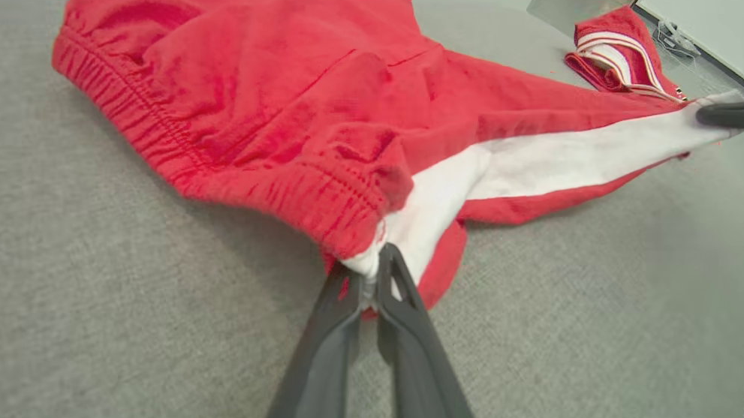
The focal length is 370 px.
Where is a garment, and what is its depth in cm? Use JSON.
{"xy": [272, 82], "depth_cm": 16.8}
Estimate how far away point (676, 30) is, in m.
2.70
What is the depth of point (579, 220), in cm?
22.6
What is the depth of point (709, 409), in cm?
18.9
